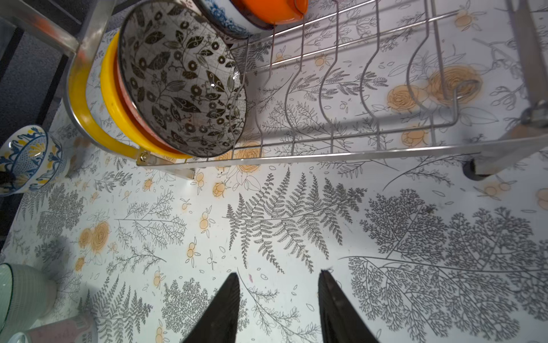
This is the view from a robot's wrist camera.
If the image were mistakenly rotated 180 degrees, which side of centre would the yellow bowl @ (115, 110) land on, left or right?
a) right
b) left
a)
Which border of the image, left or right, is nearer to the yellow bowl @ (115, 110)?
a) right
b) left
b)
